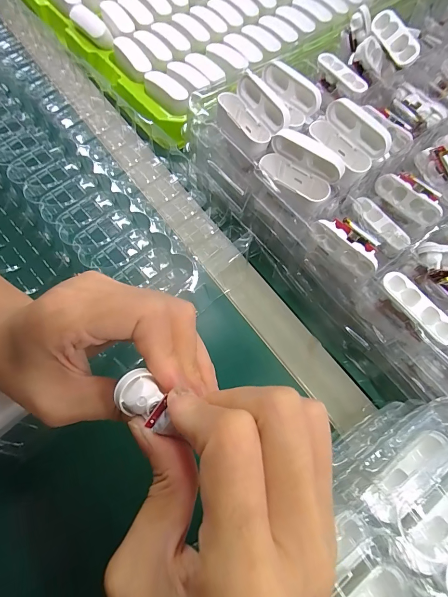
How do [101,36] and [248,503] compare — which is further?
[101,36]

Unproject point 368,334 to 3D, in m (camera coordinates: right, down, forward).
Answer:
(0.125, 0.032, 0.279)

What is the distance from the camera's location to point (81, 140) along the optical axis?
371 millimetres

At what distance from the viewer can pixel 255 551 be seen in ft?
0.274

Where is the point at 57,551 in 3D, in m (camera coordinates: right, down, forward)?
(-0.134, 0.204, 0.260)

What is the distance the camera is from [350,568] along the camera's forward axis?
0.176 m

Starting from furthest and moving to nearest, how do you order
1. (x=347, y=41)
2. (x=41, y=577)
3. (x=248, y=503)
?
(x=347, y=41), (x=41, y=577), (x=248, y=503)

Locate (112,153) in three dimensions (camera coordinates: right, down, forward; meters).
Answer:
(-0.127, -0.164, 0.365)

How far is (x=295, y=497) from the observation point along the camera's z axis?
3.72 inches

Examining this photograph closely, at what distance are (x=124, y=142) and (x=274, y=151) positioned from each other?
0.617ft

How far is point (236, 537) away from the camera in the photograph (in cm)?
8.4

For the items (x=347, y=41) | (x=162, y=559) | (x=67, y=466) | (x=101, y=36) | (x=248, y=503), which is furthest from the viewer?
(x=101, y=36)

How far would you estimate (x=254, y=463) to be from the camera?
0.093 metres

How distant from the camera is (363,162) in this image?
28.0cm

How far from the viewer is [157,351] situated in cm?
13.9

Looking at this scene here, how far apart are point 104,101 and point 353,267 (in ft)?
1.173

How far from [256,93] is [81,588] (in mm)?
427

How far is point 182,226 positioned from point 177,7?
32.3cm

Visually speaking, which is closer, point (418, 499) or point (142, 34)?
point (418, 499)

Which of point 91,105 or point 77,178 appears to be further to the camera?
point 91,105

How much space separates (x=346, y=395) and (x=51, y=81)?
0.501 metres

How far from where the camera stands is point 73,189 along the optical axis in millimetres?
348

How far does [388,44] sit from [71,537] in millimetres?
534
